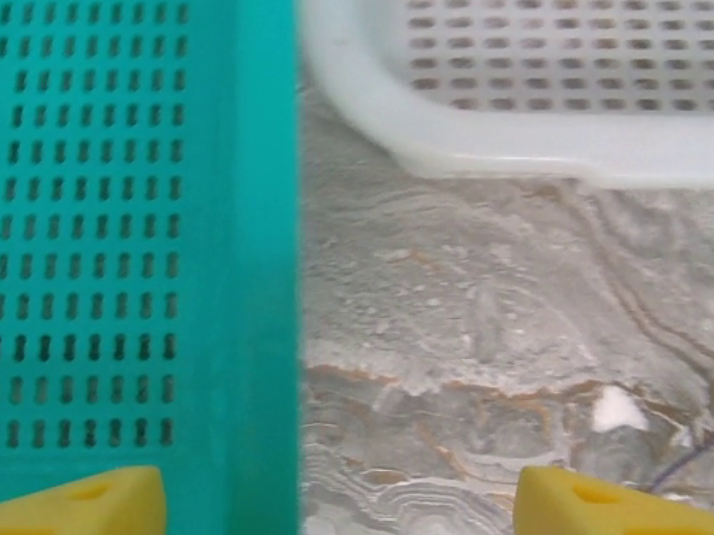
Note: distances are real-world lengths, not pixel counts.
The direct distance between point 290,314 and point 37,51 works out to 7.6 inches.
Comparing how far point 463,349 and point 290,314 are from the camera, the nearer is point 290,314.
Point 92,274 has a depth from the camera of 7.9 inches.
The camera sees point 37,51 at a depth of 8.7 inches.
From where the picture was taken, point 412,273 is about 8.7 inches away.
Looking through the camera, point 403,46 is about 9.3 inches away.
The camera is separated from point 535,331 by 8.7 inches.
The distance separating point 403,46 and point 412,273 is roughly 3.8 inches.
